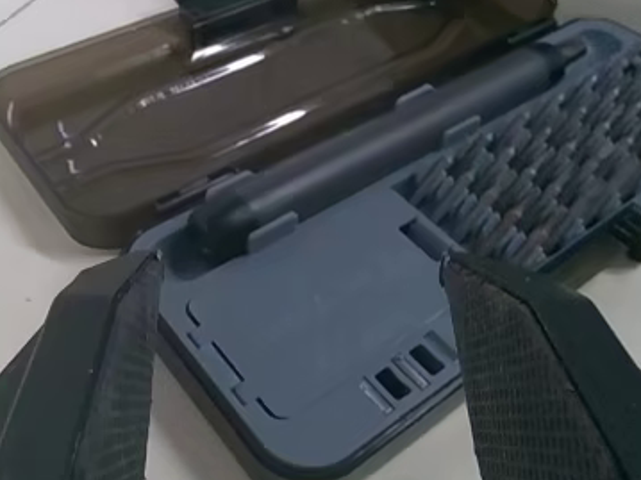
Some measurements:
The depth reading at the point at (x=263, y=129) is 233 millimeters.
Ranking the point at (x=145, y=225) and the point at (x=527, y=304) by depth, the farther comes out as the point at (x=145, y=225).
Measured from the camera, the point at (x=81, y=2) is 292 millimeters away.
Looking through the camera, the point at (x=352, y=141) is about 202 millimeters away.
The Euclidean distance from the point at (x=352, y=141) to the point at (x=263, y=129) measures 43 millimeters.
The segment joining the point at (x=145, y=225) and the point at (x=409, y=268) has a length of 73 millimeters.
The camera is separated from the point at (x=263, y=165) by 221 millimeters.
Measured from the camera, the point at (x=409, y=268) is 182 millimeters away.
